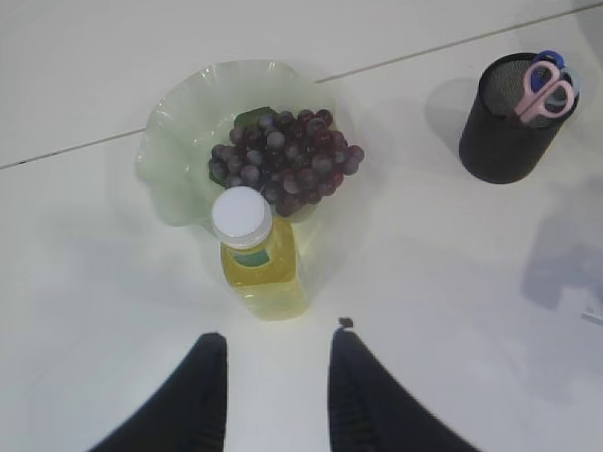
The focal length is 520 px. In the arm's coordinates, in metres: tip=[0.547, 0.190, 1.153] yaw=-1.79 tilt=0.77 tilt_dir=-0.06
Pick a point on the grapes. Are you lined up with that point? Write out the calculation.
Grapes: pixel (282, 160)
Spot straight below the gripper: (332, 433)
Error right in the picture ≈ -0.038 m
Error up in the picture ≈ 0.251 m
Picture right, in the arm's axes = (cos(yaw), sin(yaw)) = (cos(-1.79), sin(-1.79)) = (-0.217, -0.976)
Picture up, in the arm's axes = (-sin(yaw), cos(yaw)) = (0.976, -0.217)
Move = error right × picture right + error up × picture up = -0.038 × (-0.217, -0.976) + 0.251 × (0.976, -0.217) = (0.253, -0.017) m
Target = tip + move = (0.547, 0.190) + (0.253, -0.017) = (0.800, 0.173) m
Distance to move = √(0.253² + (-0.017)²) = 0.254 m
Lined up (within 0.02 m)? 0.254 ≥ 0.02, so no
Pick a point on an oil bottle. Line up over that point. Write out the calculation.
Oil bottle: pixel (258, 259)
Spot straight below the gripper: (332, 433)
Error right in the picture ≈ -0.046 m
Error up in the picture ≈ 0.116 m
Picture right, in the arm's axes = (cos(yaw), sin(yaw)) = (cos(-1.79), sin(-1.79)) = (-0.217, -0.976)
Picture up, in the arm's axes = (-sin(yaw), cos(yaw)) = (0.976, -0.217)
Move = error right × picture right + error up × picture up = -0.046 × (-0.217, -0.976) + 0.116 × (0.976, -0.217) = (0.123, 0.020) m
Target = tip + move = (0.547, 0.190) + (0.123, 0.020) = (0.670, 0.210) m
Distance to move = √(0.123² + 0.020²) = 0.125 m
Already lined up (within 0.02 m)? 0.125 ≥ 0.02, so no
